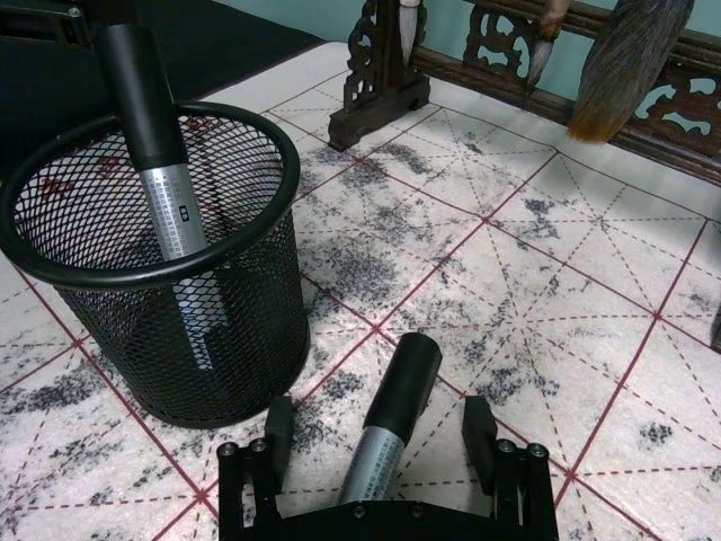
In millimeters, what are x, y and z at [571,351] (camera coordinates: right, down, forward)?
(100, 38, 206)

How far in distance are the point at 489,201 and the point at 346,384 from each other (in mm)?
152

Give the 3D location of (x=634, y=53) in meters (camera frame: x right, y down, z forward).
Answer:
(0.114, -0.090, 0.182)

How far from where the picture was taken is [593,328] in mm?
214

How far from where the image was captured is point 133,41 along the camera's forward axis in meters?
0.140

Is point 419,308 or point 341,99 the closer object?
point 419,308

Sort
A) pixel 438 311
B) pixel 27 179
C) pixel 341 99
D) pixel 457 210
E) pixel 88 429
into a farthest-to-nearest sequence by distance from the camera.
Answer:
1. pixel 341 99
2. pixel 457 210
3. pixel 438 311
4. pixel 88 429
5. pixel 27 179

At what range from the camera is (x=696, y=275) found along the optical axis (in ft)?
0.779

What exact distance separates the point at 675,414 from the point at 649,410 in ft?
0.034

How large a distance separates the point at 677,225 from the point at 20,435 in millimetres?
351

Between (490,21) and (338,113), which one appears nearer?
(490,21)

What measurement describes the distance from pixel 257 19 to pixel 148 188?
0.413 m

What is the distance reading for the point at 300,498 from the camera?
0.539ft

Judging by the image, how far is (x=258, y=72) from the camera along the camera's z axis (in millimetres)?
394

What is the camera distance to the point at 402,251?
0.813 feet

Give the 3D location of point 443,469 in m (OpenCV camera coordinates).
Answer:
(0.033, 0.077, 0.172)

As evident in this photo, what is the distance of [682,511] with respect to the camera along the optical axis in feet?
0.530

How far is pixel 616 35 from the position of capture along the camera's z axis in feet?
0.603

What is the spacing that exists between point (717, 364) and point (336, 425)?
0.577ft

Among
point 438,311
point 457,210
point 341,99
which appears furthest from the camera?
point 341,99

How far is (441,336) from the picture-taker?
0.211 m

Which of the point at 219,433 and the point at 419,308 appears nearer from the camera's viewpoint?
the point at 219,433

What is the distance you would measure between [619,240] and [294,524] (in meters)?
0.237
